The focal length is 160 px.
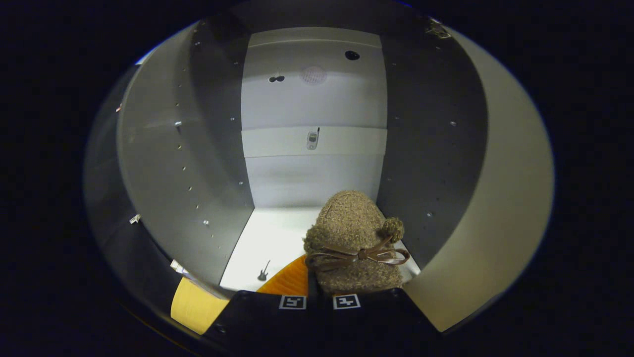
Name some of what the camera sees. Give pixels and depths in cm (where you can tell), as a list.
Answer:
- brown fuzzy shoe [351,233]: 12.8 cm
- pale panel [500,198]
- white back wall [312,181]: 40.2 cm

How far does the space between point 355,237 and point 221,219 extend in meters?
0.23

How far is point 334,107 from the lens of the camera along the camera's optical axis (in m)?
0.32

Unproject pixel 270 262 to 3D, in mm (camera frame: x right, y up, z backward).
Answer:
(-90, -157, -247)

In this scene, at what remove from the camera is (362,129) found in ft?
1.14

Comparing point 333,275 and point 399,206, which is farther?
point 399,206

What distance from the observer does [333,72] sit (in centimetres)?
27.8

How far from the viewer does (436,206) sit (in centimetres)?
19.7

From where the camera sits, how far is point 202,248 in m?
0.17

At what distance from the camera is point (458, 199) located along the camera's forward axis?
0.15m

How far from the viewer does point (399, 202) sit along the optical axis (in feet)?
1.04

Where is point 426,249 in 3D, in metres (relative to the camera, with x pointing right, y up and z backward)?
(0.174, -0.123, -0.208)

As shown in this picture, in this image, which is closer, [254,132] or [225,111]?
[225,111]

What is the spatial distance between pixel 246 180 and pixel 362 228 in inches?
13.07

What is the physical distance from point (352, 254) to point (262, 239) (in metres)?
0.26

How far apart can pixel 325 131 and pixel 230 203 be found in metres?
0.27

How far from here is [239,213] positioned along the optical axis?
32.2cm

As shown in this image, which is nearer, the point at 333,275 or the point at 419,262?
the point at 333,275
